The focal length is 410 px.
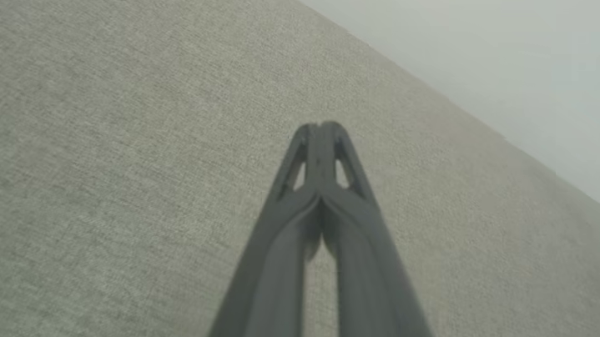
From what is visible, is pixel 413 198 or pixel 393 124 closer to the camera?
pixel 413 198

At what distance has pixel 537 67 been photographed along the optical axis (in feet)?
2.050

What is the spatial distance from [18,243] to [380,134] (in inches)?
9.54

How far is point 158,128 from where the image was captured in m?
0.222

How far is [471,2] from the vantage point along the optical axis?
1.864 ft

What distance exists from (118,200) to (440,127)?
31.1 cm

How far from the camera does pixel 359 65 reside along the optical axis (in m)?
0.391

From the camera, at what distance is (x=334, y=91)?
0.333 m

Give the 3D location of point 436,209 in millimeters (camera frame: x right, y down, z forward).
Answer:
(102, 31, 309)

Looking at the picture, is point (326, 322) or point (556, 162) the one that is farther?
point (556, 162)

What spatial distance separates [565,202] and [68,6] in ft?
1.707

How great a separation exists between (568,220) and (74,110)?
0.471 m

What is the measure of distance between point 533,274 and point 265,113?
252mm

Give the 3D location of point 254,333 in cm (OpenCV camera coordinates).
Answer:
(-0.6, 2.3, 6.2)

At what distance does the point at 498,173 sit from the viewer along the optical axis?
16.04 inches

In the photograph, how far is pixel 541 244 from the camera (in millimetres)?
365

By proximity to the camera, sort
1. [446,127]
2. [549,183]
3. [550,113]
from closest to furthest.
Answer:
[446,127] → [549,183] → [550,113]

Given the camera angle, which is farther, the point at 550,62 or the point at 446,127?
the point at 550,62

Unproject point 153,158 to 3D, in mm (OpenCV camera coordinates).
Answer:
(-72, -5, 211)

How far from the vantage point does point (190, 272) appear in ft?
0.629

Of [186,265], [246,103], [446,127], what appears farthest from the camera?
[446,127]

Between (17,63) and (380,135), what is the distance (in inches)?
9.45

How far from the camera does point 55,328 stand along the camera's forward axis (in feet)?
0.524
